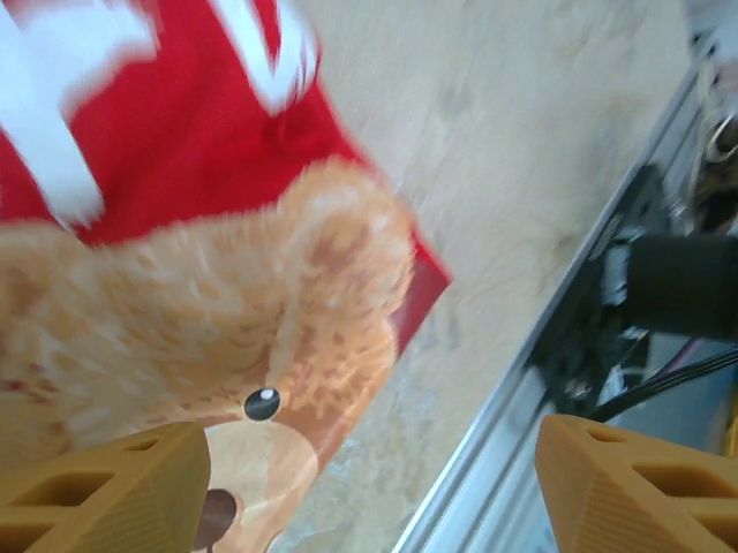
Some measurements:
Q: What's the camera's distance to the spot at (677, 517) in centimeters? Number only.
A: 5.6
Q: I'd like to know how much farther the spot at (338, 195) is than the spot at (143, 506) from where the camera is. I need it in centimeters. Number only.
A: 5.3
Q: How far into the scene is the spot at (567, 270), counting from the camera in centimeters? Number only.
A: 26.2
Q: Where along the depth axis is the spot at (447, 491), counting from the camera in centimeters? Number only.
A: 20.1
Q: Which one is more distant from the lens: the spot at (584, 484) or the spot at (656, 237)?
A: spot at (656, 237)
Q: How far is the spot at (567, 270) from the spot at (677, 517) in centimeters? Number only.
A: 22.3
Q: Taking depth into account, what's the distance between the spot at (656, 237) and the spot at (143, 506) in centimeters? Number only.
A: 29.3
